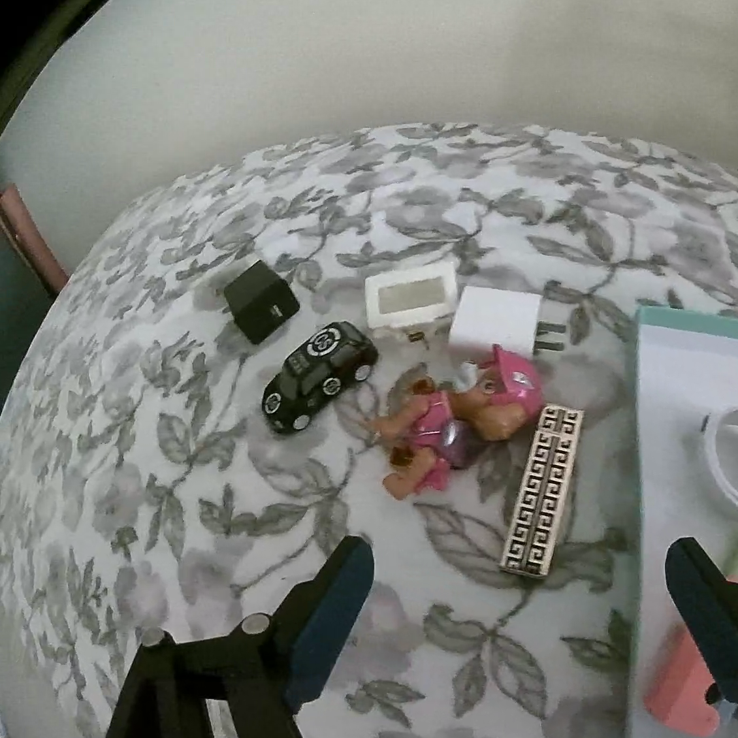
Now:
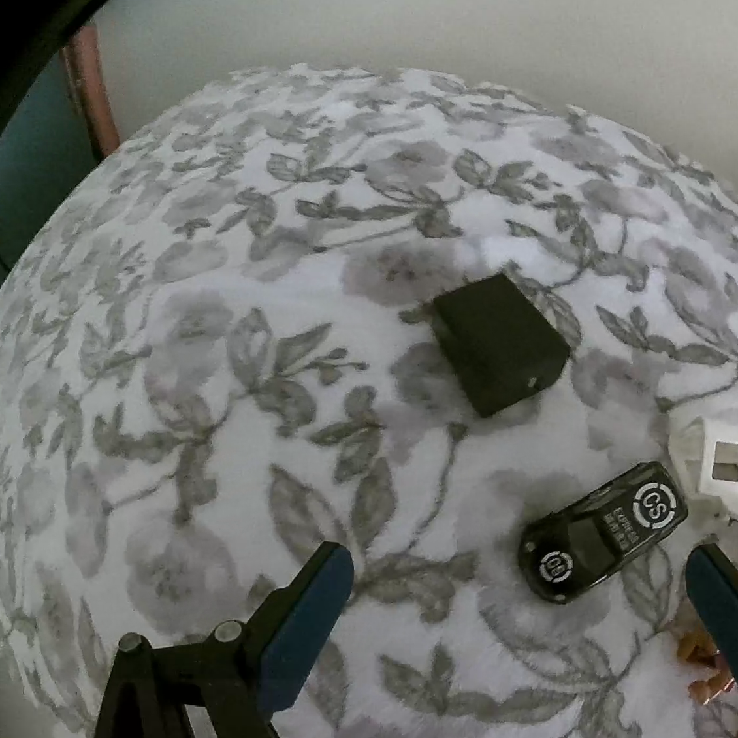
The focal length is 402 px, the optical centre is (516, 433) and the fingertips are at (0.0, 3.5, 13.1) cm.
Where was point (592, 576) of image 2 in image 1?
[297, 404]
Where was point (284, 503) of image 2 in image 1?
[163, 430]
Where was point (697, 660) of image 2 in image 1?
[400, 461]
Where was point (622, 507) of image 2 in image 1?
[300, 350]
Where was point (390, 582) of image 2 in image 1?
[205, 451]
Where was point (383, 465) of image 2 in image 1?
[207, 390]
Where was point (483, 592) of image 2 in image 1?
[249, 441]
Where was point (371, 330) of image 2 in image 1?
[207, 325]
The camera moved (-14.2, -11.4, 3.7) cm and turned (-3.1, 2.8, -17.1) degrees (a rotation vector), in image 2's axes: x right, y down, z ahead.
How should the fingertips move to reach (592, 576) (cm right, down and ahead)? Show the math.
Match in image 1: (297, 404)
Lens distortion: too large to triangulate
Depth ≈ 14.1 cm
Right of the camera ≈ 2.8 cm
Down from the camera ≈ 5.3 cm
From the fingertips = (right, down, depth) - fingertips = (2.8, 5.3, 14.1) - (0.0, 3.5, 13.1) = (2.8, 1.8, 1.0) cm
Is that point where the fingertips would close? no
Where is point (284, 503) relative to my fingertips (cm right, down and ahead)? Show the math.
Match in image 1: (163, 430)
Lens distortion: too large to triangulate
Depth ≈ 14.4 cm
Right of the camera ≈ -9.6 cm
Down from the camera ≈ 2.9 cm
From the fingertips = (right, down, depth) - fingertips = (-9.6, 2.9, 14.4) - (0.0, 3.5, 13.1) = (-9.6, -0.6, 1.3) cm
Is that point where the fingertips would close? no
